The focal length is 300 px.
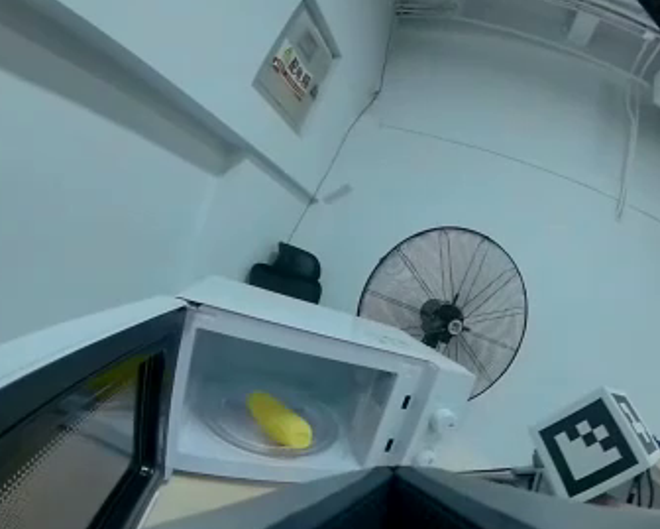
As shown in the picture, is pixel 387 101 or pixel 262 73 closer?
pixel 262 73

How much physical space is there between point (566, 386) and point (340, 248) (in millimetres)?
1610

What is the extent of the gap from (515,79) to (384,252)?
1499mm

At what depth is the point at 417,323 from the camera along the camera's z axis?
1.177 m

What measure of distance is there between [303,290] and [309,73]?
1.148m

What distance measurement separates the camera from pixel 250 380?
0.608 metres

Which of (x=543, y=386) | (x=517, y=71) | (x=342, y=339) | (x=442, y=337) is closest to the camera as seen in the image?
(x=342, y=339)

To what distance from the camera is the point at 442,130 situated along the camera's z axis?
177.2 cm

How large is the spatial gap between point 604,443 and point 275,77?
5.037ft

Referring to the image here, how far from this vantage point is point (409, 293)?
3.883 feet

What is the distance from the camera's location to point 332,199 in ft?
6.355

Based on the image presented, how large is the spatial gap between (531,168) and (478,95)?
24.10 inches

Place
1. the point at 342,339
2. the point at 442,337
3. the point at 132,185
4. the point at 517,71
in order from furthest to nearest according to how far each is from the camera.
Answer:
the point at 517,71 > the point at 442,337 > the point at 132,185 > the point at 342,339

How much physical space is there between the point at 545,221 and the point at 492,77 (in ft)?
3.481

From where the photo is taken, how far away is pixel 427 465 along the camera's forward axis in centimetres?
36.7

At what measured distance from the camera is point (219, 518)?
62 millimetres

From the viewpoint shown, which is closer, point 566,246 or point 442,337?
point 442,337

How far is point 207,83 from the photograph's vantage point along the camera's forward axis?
0.963m

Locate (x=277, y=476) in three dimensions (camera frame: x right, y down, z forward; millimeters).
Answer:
(-88, 304, 366)

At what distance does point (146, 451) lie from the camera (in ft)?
0.897

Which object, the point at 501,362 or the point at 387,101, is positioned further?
the point at 387,101

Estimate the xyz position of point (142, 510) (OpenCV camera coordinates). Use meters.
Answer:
(-0.240, 0.273, 0.257)

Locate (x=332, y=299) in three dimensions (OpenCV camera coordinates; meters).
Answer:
(0.016, 0.215, 1.825)
